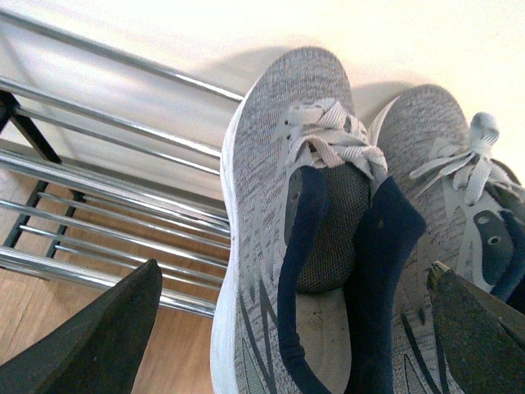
In this picture, the grey knit sneaker at (441, 166) is left of the gripper or right? Tell me briefly.
Answer:
From what I can see, right.
Measured only along the gripper's pointing direction, how far away from the fingertips is the grey knit sneaker at (441, 166)? [inches] Tell me briefly.
Answer:
The grey knit sneaker at (441, 166): 4.3 in.
